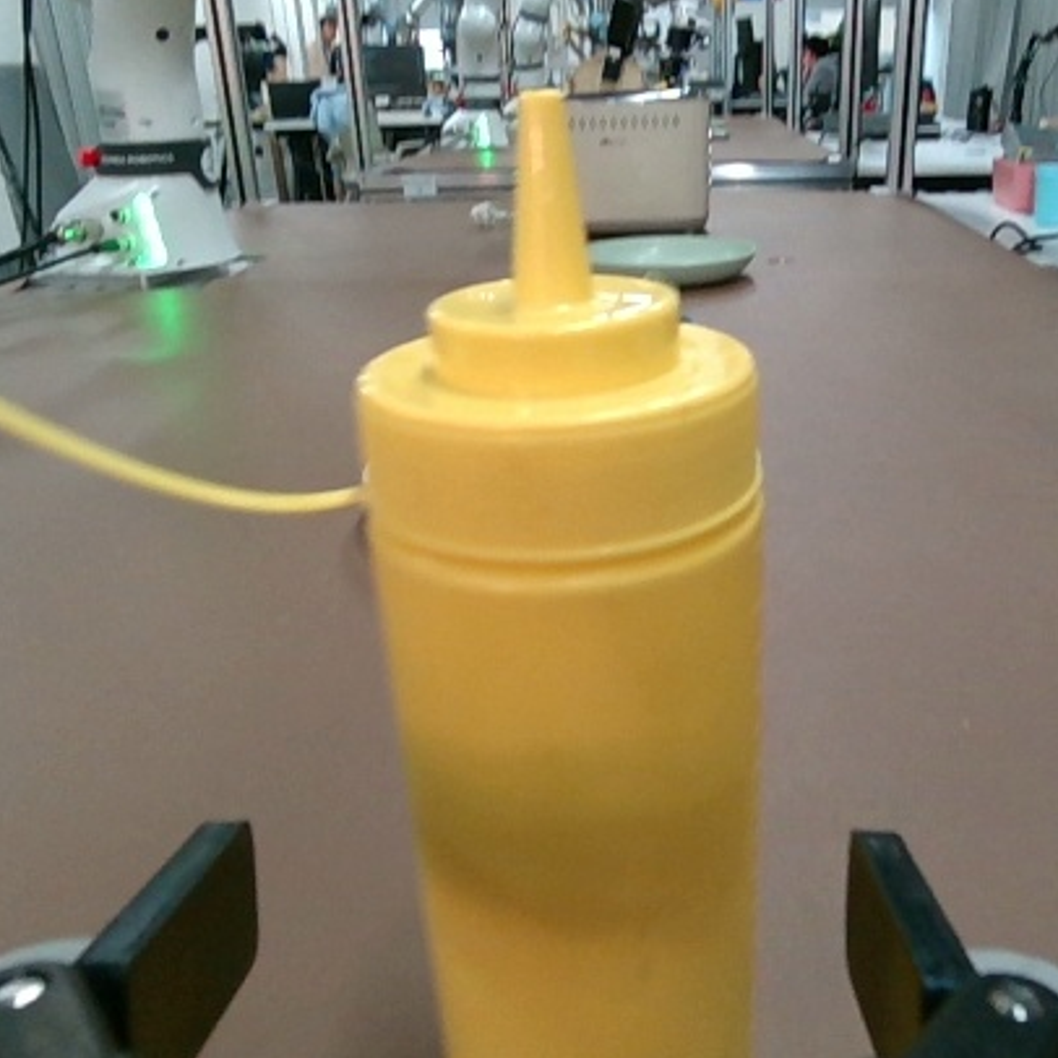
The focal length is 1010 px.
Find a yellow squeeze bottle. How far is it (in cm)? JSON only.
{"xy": [558, 441], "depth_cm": 12.6}
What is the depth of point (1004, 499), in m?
0.501
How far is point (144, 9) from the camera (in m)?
1.058
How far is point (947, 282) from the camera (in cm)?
100.6
